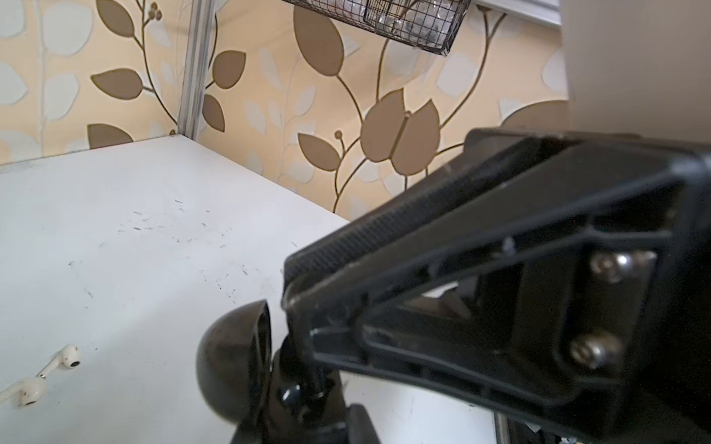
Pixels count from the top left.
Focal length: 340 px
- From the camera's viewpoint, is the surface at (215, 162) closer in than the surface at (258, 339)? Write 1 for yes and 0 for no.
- 0
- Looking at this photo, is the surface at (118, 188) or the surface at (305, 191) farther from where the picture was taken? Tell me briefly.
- Farther: the surface at (305, 191)
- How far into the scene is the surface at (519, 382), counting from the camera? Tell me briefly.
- Roughly 8.6 cm.
